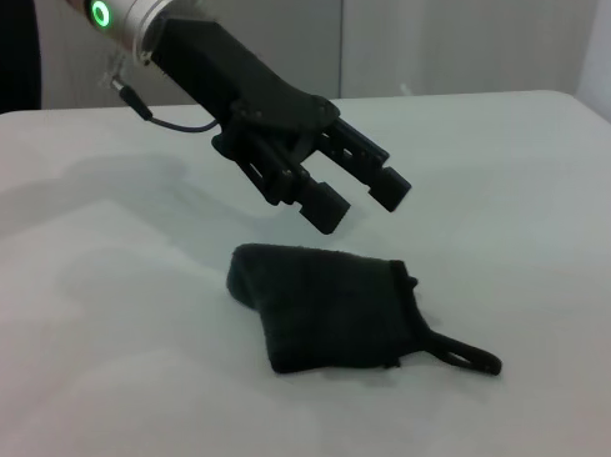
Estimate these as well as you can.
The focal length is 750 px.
Which of the surface at <399, 438> or the surface at <355, 61> is the shorter distance from the camera?
[1] the surface at <399, 438>
[2] the surface at <355, 61>
[1]
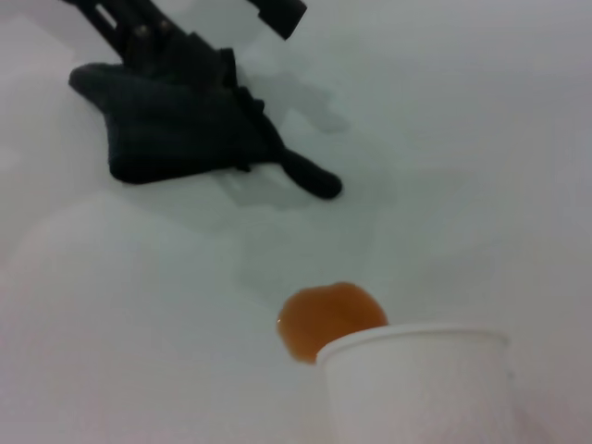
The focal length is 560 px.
Which of the surface at <65, 412> or the surface at <347, 149> is the shorter distance from the camera?
[1] the surface at <65, 412>
[2] the surface at <347, 149>
[1]
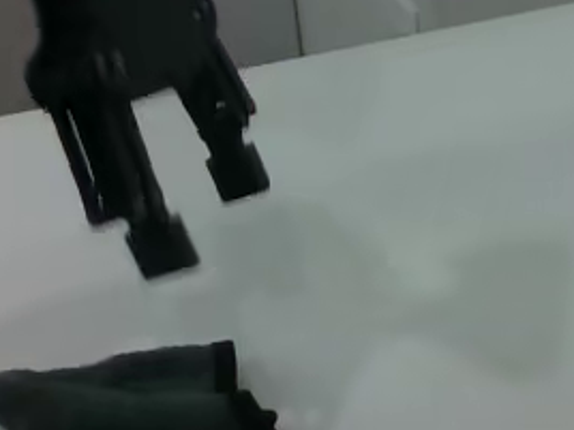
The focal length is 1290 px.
Which of the surface at <176, 193> or the surface at <208, 373> is the shorter distance from the camera?
[1] the surface at <176, 193>
[2] the surface at <208, 373>
[2]
